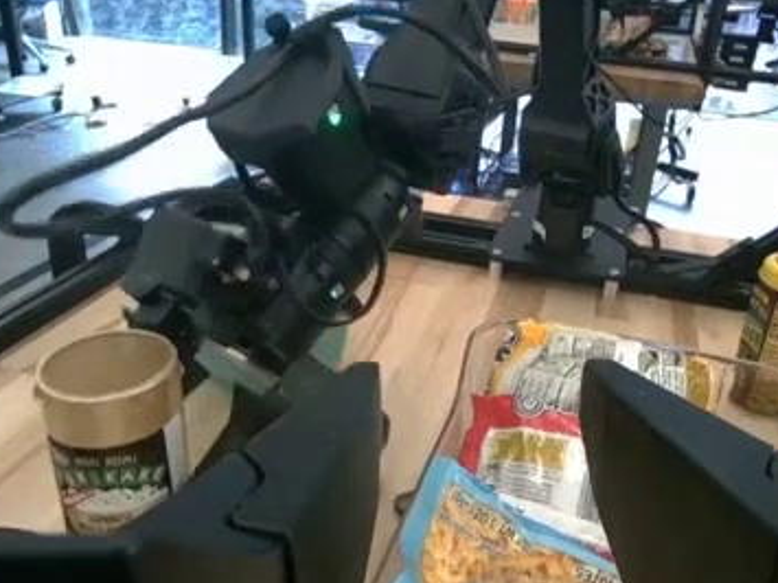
Which horizontal and vertical shift centers the end effector on the cup seen at (119, 410)? Answer in a sentence.
Move the gripper 4.9 inches left and 3.2 inches down.

Along the approach axis, how far is the cup seen at (119, 410) ahead of the jaws? Tell me briefly.
Still 5.1 inches.

